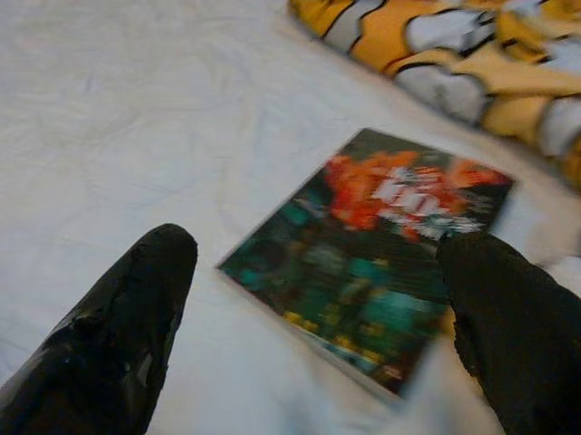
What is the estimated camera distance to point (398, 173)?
1.038 feet

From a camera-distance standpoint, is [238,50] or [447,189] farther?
[238,50]

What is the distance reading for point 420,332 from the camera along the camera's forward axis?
22.4 cm

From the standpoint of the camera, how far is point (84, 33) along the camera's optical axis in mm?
580

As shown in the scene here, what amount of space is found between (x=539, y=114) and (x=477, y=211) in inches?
4.33

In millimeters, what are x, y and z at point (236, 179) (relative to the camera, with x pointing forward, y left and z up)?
(341, 47, 32)

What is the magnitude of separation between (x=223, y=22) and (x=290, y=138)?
327mm

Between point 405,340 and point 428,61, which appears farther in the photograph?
point 428,61

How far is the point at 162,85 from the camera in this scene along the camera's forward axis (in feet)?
1.518

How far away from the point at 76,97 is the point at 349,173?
355 mm

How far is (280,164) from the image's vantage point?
0.353 meters

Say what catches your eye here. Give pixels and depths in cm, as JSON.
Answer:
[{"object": "book", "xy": [371, 254], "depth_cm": 26.6}]

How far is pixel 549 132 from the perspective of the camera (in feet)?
0.989

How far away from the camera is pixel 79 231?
0.309m

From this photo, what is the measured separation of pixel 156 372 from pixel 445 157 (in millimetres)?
311

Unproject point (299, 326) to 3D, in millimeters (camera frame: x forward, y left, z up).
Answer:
(235, -7, -71)

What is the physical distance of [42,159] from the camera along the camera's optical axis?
374 millimetres

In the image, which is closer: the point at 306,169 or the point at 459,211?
the point at 459,211
